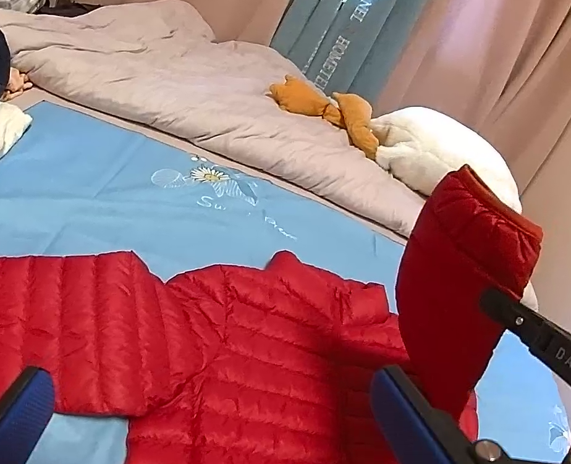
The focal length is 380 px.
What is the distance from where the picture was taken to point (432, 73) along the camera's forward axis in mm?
1325

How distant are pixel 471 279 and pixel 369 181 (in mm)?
605

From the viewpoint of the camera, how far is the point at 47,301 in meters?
0.29

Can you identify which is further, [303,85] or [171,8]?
[171,8]

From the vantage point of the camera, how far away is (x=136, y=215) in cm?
49.4

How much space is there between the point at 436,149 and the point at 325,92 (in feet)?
2.20

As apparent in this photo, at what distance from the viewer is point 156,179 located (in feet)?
1.91

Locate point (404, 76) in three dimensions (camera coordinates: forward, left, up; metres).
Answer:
(1.343, -0.480, 0.602)

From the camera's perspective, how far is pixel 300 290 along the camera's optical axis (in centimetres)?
49.0

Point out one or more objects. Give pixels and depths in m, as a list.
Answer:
- jacket [266, 445]: 0.310 m

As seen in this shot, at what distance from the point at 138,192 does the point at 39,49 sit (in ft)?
1.47

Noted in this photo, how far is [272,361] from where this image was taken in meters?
0.39

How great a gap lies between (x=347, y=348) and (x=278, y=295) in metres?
0.11

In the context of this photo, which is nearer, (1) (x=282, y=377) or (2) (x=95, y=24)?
(1) (x=282, y=377)

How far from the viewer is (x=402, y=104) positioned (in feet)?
4.64

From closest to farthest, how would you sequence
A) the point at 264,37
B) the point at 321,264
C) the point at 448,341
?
the point at 448,341, the point at 321,264, the point at 264,37

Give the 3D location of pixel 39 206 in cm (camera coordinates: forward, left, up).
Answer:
(41.7, 31.5, 3.9)

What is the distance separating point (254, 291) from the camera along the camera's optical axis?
1.462ft
